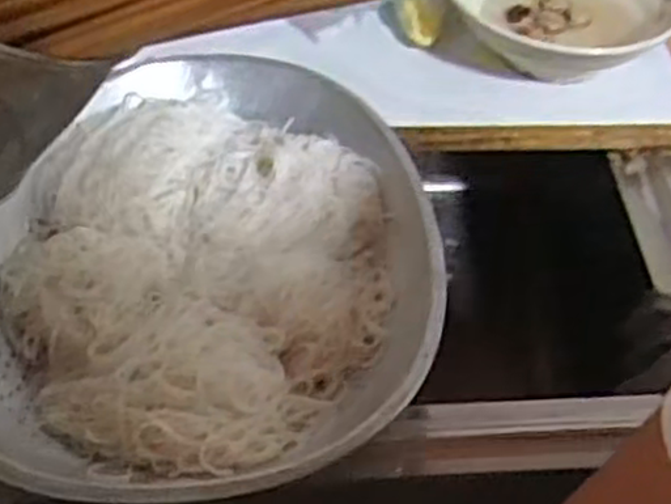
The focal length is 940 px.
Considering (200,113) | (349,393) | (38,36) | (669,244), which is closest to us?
(38,36)

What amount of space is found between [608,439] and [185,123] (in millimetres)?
372

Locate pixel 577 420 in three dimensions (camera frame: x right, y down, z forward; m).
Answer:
(0.153, 0.107, 0.587)

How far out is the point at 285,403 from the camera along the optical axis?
1.833 feet

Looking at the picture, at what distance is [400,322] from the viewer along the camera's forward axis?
0.587 metres

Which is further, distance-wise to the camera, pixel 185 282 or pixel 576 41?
pixel 576 41

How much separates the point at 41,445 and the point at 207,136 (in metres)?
0.261

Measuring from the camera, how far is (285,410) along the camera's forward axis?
0.556m

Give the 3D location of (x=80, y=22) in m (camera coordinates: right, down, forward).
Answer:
(-0.104, -0.094, 0.391)

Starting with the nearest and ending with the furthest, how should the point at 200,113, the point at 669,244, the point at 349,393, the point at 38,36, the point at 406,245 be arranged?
the point at 38,36
the point at 349,393
the point at 406,245
the point at 200,113
the point at 669,244

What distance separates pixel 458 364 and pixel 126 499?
1.477 feet

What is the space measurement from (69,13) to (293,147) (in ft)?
0.957

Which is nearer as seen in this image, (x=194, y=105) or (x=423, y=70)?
(x=194, y=105)

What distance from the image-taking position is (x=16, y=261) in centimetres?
61.5

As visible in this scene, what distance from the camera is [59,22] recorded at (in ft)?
1.292

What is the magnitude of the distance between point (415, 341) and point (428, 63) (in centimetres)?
30.9

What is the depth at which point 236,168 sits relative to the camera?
2.184 ft

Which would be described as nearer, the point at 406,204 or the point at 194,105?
the point at 406,204

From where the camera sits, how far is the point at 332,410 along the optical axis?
0.566 m

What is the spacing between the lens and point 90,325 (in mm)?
583

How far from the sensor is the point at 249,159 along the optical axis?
2.201ft

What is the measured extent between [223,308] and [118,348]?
7.2 centimetres

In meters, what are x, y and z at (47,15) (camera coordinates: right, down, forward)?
(-0.119, -0.098, 0.397)
